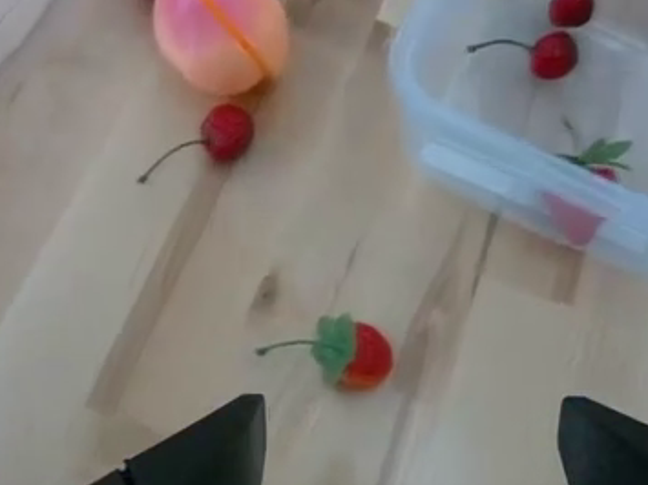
Pretend the robot grabs the strawberry at 349,345 and brings it to the cherry at 557,50. Does the gripper carry it left or right in the frame?
Right
In the frame, which way do you look from the cherry at 557,50 to find the strawberry at 349,345: down or up?
Down
